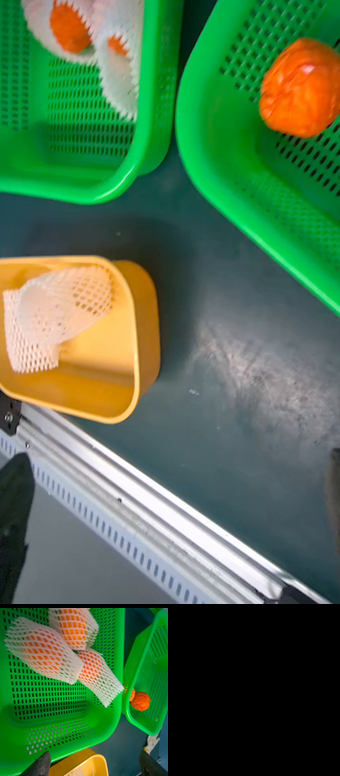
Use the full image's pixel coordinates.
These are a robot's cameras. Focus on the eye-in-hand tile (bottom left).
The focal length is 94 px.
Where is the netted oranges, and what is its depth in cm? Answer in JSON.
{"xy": [43, 650], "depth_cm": 15.5}
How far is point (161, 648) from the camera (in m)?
0.417
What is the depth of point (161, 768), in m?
0.069
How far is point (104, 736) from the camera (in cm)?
21.7
